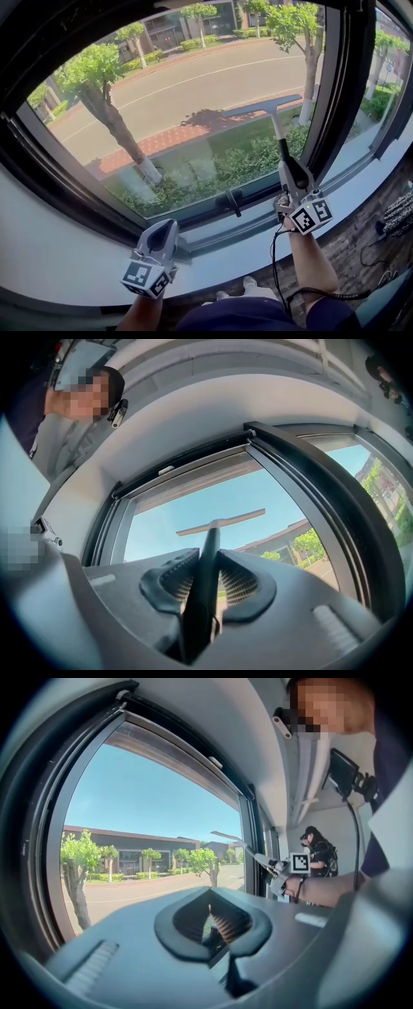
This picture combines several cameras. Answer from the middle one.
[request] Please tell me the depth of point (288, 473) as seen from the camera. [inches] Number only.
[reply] 8
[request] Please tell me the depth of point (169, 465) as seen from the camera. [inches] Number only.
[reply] 15
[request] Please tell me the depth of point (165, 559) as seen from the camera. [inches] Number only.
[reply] 3
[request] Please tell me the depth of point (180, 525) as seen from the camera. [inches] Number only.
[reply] 14
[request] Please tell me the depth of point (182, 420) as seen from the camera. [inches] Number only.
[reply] 14
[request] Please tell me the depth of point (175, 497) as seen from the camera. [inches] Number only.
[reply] 18
